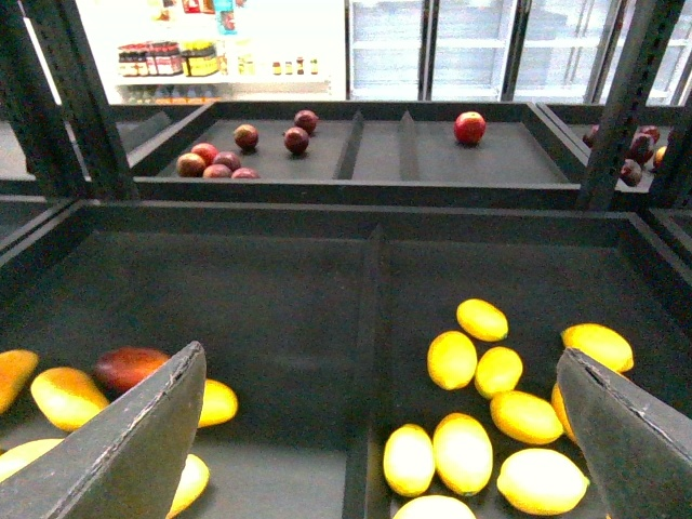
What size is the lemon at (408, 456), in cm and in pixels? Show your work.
Real span ~ 7.9 cm
Edge pixels: (408, 424), (408, 496)
Span in the image = 496 - 424 = 72 px
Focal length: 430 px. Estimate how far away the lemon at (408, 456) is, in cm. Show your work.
Depth = focal length * real span / span in the image = 430 * 7.9 / 72 = 47.2 cm
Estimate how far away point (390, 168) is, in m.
1.283
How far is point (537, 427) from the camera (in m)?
0.510
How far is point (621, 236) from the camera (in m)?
0.868
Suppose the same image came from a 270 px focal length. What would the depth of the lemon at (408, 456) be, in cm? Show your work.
Depth = focal length * real span / span in the image = 270 * 7.9 / 72 = 29.6 cm
